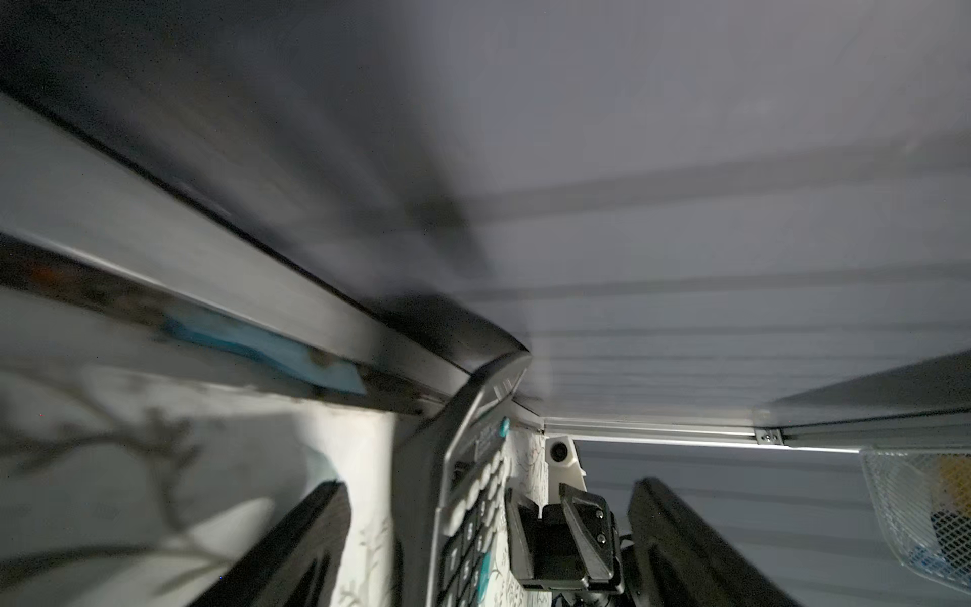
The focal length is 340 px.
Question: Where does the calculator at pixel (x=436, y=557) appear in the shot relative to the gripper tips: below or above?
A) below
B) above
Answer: A

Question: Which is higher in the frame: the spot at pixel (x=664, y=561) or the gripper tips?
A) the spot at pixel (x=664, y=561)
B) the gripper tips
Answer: B

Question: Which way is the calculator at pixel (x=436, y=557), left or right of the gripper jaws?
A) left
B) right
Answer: A

